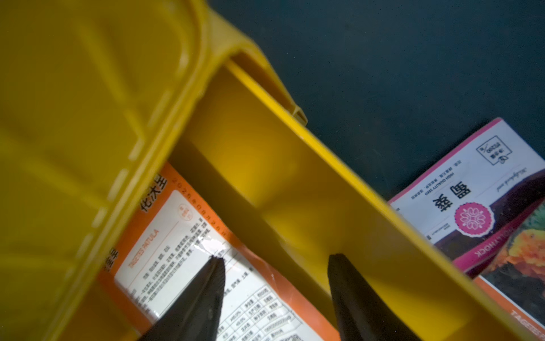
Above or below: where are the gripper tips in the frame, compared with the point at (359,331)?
Above
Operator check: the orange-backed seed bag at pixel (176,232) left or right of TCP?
Left
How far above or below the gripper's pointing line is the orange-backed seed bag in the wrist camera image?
Up by 9 mm
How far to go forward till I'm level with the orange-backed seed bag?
15 mm
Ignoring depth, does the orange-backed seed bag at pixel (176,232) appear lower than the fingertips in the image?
No
